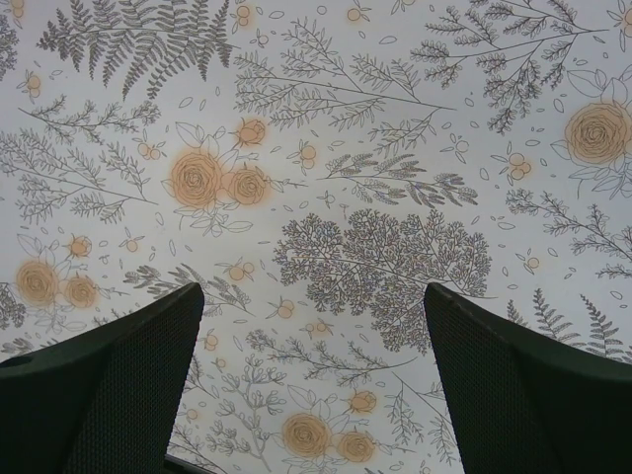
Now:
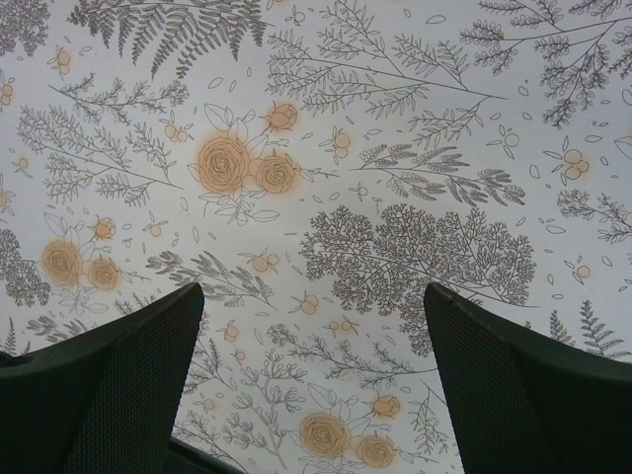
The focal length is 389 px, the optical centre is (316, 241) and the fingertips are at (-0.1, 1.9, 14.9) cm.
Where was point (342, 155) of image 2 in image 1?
[309, 166]
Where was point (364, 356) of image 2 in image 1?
[340, 355]
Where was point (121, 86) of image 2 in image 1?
[93, 107]
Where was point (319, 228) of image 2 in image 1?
[291, 235]
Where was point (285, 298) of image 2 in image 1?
[262, 304]
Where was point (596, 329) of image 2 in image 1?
[548, 314]
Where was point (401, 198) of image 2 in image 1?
[366, 204]
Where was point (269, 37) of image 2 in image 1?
[235, 58]
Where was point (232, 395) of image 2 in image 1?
[214, 403]
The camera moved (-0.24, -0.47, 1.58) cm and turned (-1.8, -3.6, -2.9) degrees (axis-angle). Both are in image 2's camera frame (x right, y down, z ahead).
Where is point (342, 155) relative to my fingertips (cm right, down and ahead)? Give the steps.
In image 1: (309, 166)
Lens distortion: small
Without the rotation = (309, 166) rotated by (1.8, 3.6, 2.9) degrees = (338, 154)
Parallax in x = 338 - 342 = -4 px, too small to triangulate
Estimated depth: about 26.3 cm
Right of the camera = (x - centre x) * depth / focal length = (342 - 316) * 26.3 / 389 = 1.8 cm
Down from the camera = (y - centre y) * depth / focal length = (155 - 241) * 26.3 / 389 = -5.8 cm
Offset = (right, down, depth) - fingertips = (1.8, -5.8, 26.3) - (-0.1, 1.9, 14.9) = (1.9, -7.7, 11.4) cm
Is that point where the fingertips would close? no
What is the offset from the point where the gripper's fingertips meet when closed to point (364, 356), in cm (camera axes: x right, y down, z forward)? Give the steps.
In image 1: (340, 355)
Lens distortion: small
Without the rotation = (340, 355) rotated by (1.8, 3.6, 2.9) degrees = (359, 344)
Parallax in y = 344 - 356 = -12 px
Pixels from centre = 344 - 241 = 103 px
Depth = (focal length * move down - pixels from centre * move ahead) / parallax = (389 * (-0.47) - 103 * 1.58) / (-12) = (-182.83 - 162.74) / (-12) = -345.57 / (-12) = 28.8 cm
Right of the camera = (x - centre x) * depth / focal length = (364 - 316) * 28.8 / 389 = 3.6 cm
Down from the camera = (y - centre y) * depth / focal length = (356 - 241) * 28.8 / 389 = 8.5 cm
Offset = (right, down, depth) - fingertips = (3.6, 8.5, 28.8) - (-0.1, 1.9, 14.9) = (3.7, 6.6, 13.9) cm
Is that point where the fingertips would close? no
